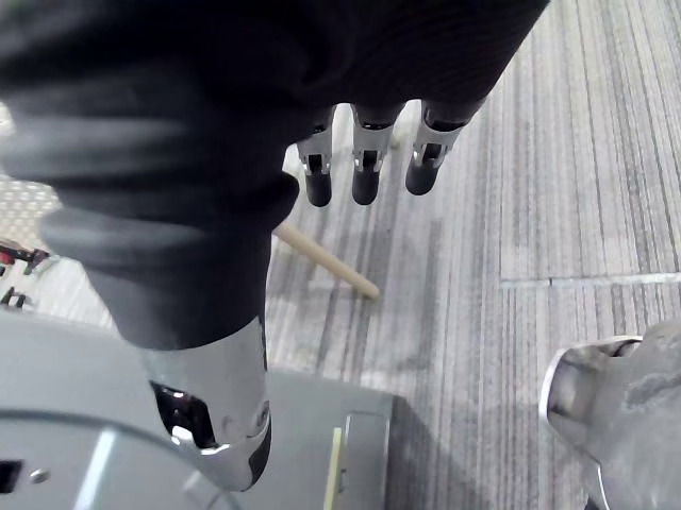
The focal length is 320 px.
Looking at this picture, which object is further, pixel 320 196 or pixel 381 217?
pixel 381 217

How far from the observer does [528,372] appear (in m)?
0.41

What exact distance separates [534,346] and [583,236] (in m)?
0.16

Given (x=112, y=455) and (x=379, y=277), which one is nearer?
(x=112, y=455)

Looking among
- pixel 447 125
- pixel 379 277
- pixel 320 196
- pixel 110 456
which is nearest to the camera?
pixel 447 125

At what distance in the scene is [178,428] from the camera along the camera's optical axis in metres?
0.07

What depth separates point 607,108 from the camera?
18.55 inches

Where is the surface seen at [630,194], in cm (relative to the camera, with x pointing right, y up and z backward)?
(38.4, 9.2, -40.9)

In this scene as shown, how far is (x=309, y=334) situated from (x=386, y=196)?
0.34m

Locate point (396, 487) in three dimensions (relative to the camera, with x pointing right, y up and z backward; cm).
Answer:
(9.1, -30.8, -44.7)

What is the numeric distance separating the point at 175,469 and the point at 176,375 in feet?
0.76

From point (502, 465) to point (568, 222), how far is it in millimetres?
329

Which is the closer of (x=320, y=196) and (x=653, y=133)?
(x=320, y=196)

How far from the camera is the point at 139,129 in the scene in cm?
4.0

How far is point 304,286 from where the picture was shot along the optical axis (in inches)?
29.13

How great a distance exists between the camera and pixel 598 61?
507 millimetres

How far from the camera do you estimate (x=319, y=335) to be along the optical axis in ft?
2.14

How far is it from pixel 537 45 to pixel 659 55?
0.670ft

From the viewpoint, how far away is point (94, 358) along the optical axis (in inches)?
8.31

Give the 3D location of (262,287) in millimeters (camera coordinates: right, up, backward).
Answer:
(-14, -4, -65)

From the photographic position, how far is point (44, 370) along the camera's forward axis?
0.625ft

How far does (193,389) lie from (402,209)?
0.62 meters

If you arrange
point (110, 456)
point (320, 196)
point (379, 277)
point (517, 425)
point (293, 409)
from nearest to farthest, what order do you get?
point (320, 196) < point (110, 456) < point (293, 409) < point (517, 425) < point (379, 277)
